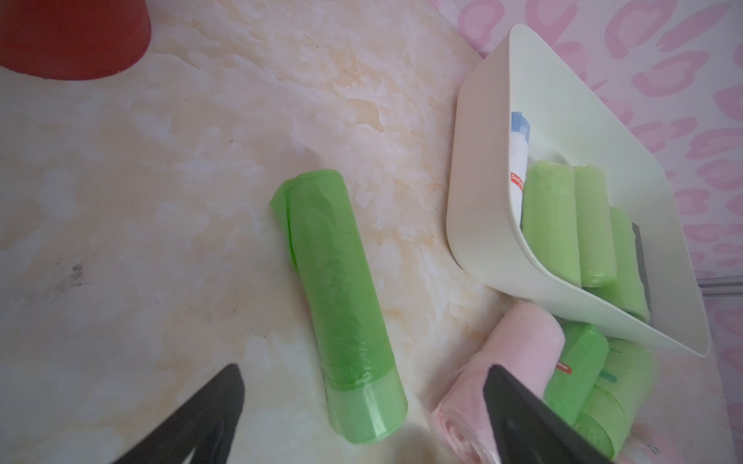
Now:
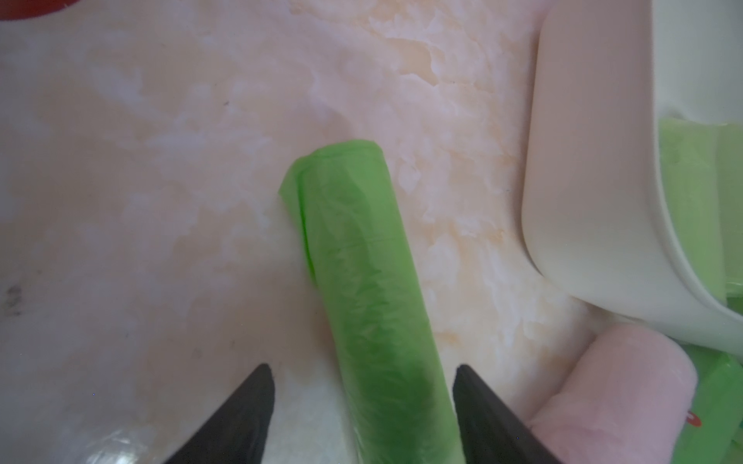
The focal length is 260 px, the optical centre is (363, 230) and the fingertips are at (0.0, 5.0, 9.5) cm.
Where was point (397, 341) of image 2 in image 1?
[352, 297]
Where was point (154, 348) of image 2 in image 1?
[177, 313]
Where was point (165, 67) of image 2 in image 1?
[187, 115]
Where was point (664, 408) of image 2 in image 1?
[539, 355]
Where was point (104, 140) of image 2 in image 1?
[143, 164]
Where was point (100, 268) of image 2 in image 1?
[138, 254]
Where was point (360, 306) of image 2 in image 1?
[327, 274]
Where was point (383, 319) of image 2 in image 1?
[343, 283]
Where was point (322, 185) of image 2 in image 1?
[303, 197]
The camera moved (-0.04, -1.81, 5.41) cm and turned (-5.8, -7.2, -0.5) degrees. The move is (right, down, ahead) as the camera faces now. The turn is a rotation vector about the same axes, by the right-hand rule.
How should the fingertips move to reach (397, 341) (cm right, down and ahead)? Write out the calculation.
Match in image 1: (352, 297)
Lens distortion: small
Without the rotation = (352, 297) rotated by (5.8, 7.2, 0.5) degrees = (384, 270)
Disparity in y = 270 − 341 = -71 px
Pixels from centre = 270 − 230 = 40 px
Depth = (focal length × move down − pixels from centre × move ahead) / disparity = (260 × (-1.81) − 40 × 5.41) / (-71) = (-470.6 − 216.4) / (-71) = -687 / (-71) = 9.7 cm
Right of the camera ≈ 1.3 cm
Down from the camera ≈ 3.9 cm
Offset = (right, down, depth) − fingertips = (1.3, 3.9, 9.7) − (0.0, 5.0, 9.5) = (1.3, -1.1, 0.2) cm
Between the fingers? maybe
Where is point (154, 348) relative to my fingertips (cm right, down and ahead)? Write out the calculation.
Match in image 1: (177, 313)
Lens distortion: small
Without the rotation = (177, 313) rotated by (5.8, 7.2, 0.5) degrees = (226, 278)
Disparity in x = 226 − 154 = 72 px
Pixels from centre = 226 − 363 = -137 px
Depth = (focal length × move right − pixels from centre × move ahead) / disparity = (260 × (-0.04) − (-137) × 5.41) / 72 = (-10.4 − (-741.17)) / 72 = 730.77 / 72 = 10.1 cm
Right of the camera ≈ -8.1 cm
Down from the camera ≈ 4.3 cm
Offset = (right, down, depth) − fingertips = (-8.1, 4.3, 10.1) − (0.0, 5.0, 9.5) = (-8.1, -0.7, 0.6) cm
Between the fingers? no
